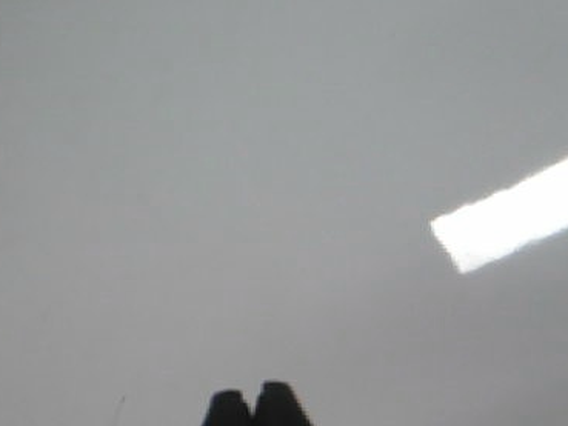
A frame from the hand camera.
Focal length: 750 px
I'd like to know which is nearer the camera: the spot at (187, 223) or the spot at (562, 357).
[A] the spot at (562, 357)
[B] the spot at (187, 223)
A

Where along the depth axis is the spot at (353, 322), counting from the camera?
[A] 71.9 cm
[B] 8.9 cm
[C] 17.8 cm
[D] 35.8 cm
D

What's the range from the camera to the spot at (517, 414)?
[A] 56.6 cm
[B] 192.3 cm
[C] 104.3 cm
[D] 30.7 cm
D

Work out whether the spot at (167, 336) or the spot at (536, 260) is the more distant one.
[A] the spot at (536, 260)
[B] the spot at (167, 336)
B

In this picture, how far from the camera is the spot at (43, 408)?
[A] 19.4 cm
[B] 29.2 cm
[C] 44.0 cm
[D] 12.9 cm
C

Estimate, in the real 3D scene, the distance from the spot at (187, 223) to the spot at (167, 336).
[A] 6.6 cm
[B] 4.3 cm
A

